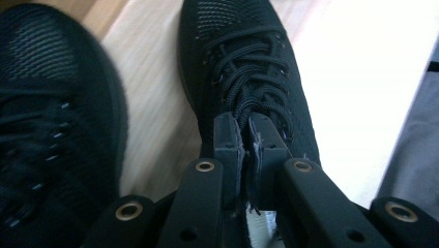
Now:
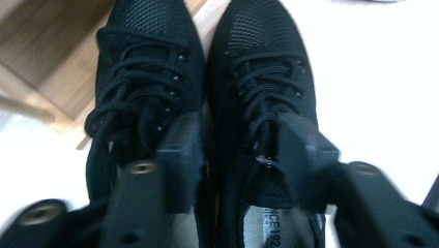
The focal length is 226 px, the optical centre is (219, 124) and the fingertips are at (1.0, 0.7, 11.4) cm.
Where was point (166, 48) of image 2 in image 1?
[45, 96]
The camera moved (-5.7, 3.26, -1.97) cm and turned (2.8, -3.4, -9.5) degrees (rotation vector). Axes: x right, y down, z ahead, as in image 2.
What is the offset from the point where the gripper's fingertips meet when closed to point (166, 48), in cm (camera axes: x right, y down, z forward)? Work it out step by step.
In image 1: (45, 96)
Lens distortion: small
Without the rotation = (45, 96) rotated by (-2.8, 3.4, 9.5) degrees = (72, 82)
Shift in x = 72 - 166 = -94 px
Pixels from centre = 72 - 219 = -147 px
Depth = (focal length × move right - pixels from centre × move ahead) / shift = (226 × (-5.7) - (-147) × (-1.97)) / (-94) = (-1288.2 - 289.59) / (-94) = -1577.79 / (-94) = 16.8 cm
Right of the camera = (x - centre x) × depth / focal length = (166 - 219) × 16.8 / 226 = -3.9 cm
Down from the camera = (y - centre y) × depth / focal length = (48 - 124) × 16.8 / 226 = -5.6 cm
Offset = (right, down, depth) - fingertips = (-3.9, -5.6, 16.8) - (1.0, 0.7, 11.4) = (-4.9, -6.3, 5.4) cm
If I closed now, would that point be between the fingertips? no
